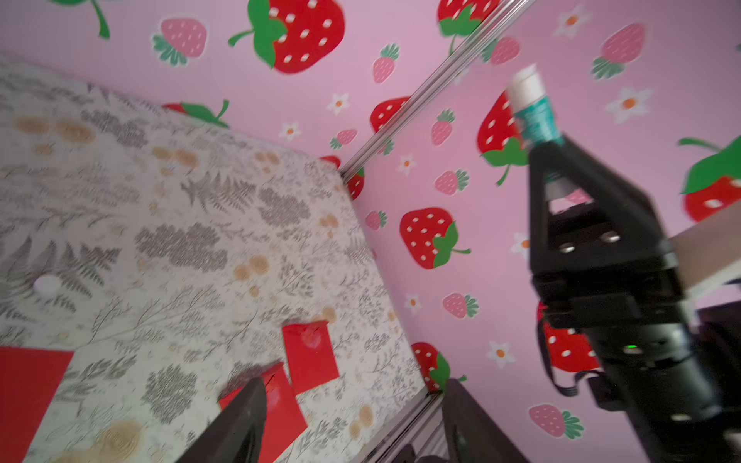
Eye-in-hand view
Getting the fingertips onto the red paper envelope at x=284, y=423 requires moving 12cm left, 32cm down and 17cm forward.
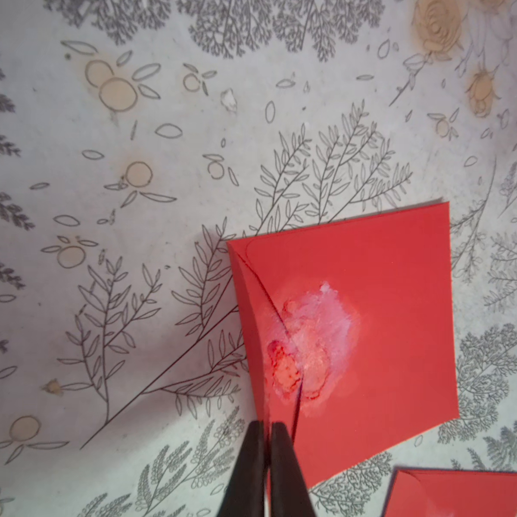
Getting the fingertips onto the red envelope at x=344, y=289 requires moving 3cm right, 3cm up and 4cm forward.
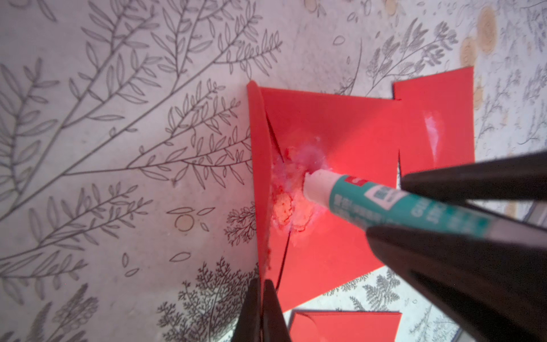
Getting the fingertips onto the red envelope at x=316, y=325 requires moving 3cm right, 3cm down and 0cm forward.
